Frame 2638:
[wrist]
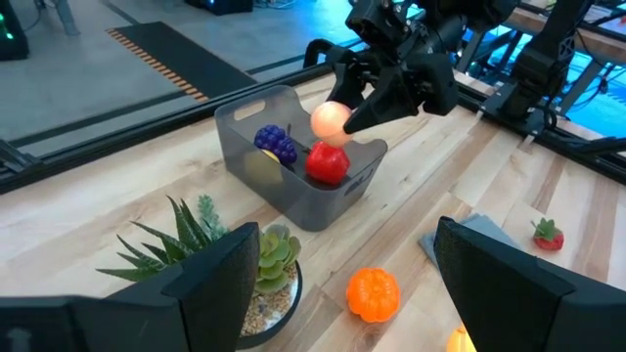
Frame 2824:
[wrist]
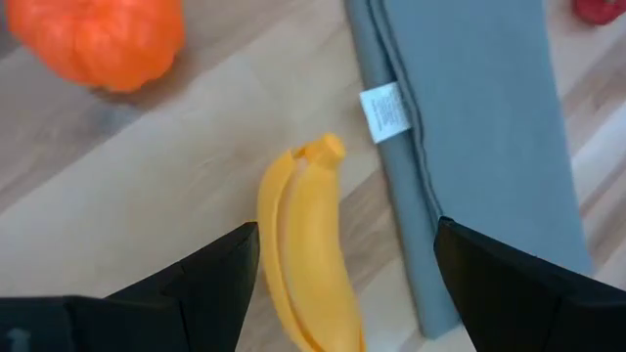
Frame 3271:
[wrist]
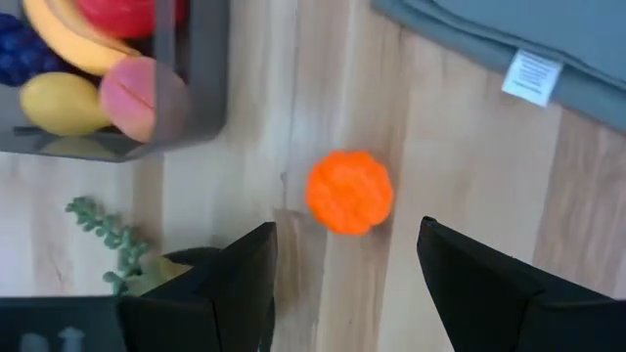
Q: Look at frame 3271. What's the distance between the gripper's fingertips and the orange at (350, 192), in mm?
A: roughly 68 mm
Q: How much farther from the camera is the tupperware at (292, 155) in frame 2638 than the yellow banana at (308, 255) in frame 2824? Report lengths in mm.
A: 320 mm
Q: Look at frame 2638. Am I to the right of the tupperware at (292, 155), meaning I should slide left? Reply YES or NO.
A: YES
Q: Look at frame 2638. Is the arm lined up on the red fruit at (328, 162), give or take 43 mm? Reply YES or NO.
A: NO
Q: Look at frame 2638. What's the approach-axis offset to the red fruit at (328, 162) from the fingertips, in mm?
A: roughly 300 mm
